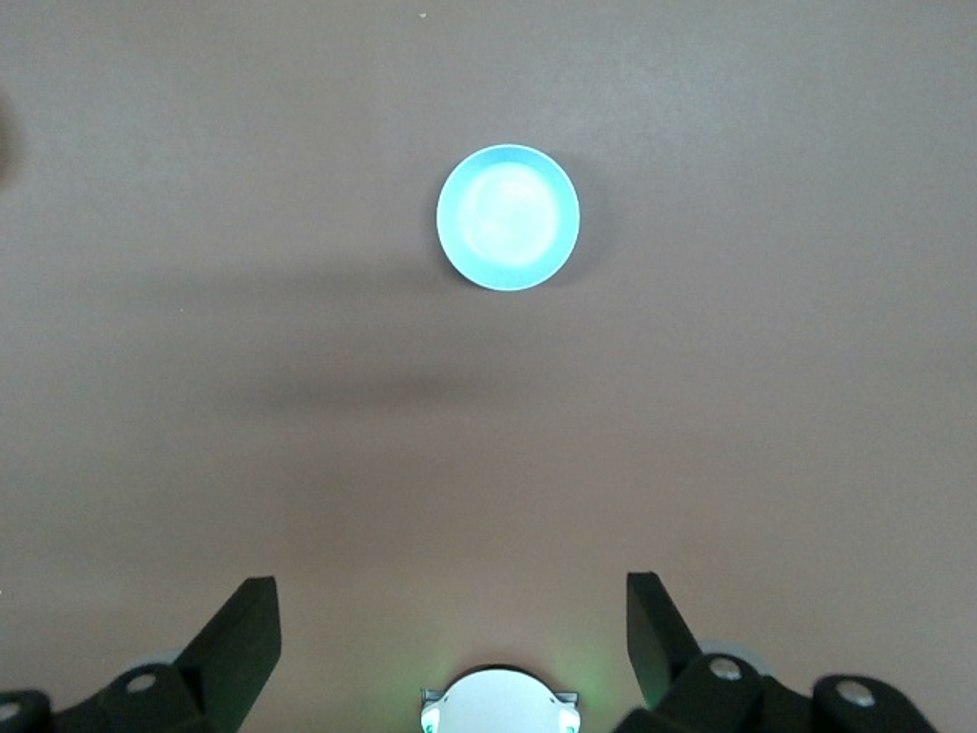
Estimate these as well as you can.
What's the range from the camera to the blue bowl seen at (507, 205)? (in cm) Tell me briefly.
Measured from the camera, the blue bowl seen at (507, 205) is 52.0 centimetres away.
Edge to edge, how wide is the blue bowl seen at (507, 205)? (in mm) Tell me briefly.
The width of the blue bowl seen at (507, 205) is 122 millimetres.
